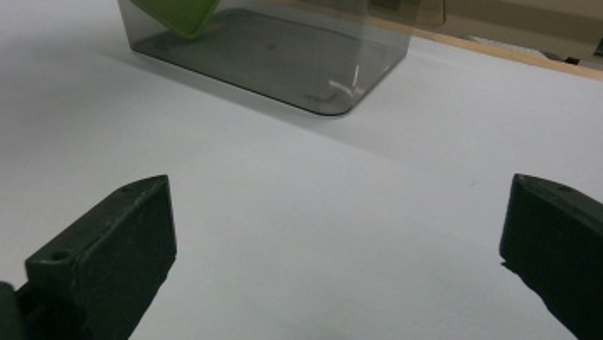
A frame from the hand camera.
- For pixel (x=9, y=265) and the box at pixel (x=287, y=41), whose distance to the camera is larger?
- The box at pixel (x=287, y=41).
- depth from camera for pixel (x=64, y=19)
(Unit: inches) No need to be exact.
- 15 in.
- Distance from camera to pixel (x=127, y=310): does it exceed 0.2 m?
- Nope.
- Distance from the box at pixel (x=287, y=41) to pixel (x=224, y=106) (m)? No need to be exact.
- 0.07 m.
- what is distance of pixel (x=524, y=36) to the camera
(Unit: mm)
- 1211 mm.
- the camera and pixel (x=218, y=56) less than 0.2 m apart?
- Nope.
